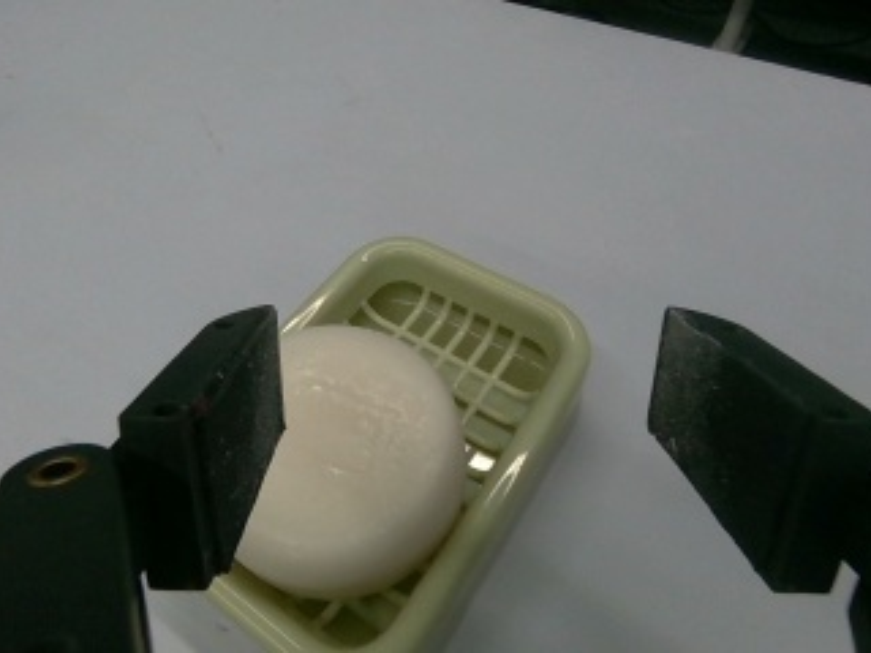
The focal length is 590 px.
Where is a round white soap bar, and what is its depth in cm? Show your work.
Position in the image: (360, 496)
Endpoints: (334, 597), (388, 338)
Size in the image = sqrt((388 - 334)^2 + (597 - 338)^2) = 265 px
Real size: about 6.2 cm
Distance = focal length * real size / size in the image = 590 * 6.2 / 265 = 13.8 cm
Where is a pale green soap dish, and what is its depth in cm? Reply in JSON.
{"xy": [502, 338], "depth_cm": 19.5}
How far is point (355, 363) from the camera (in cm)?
14.9
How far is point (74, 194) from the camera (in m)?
0.275
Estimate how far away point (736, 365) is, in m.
0.081
